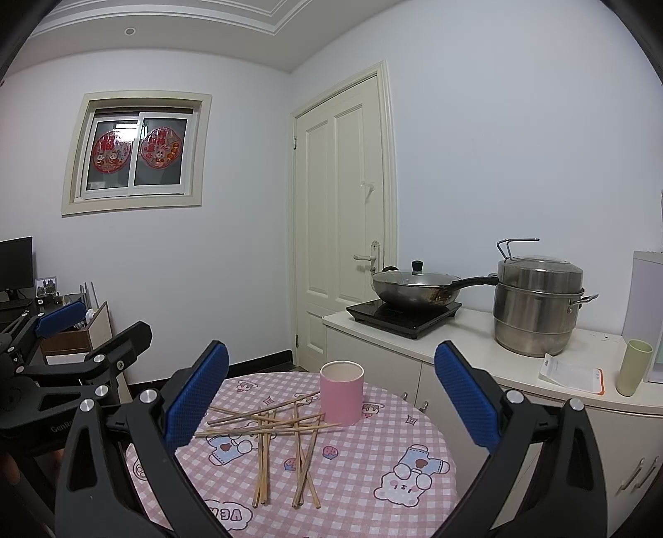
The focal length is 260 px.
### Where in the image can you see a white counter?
(476, 352)

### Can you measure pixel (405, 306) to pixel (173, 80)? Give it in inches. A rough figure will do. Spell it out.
eighty-one inches

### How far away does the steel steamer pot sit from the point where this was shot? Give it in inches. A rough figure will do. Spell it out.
eighteen inches

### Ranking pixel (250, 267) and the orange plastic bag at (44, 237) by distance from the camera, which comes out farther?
not in frame

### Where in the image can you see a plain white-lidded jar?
plain white-lidded jar not visible

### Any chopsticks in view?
yes

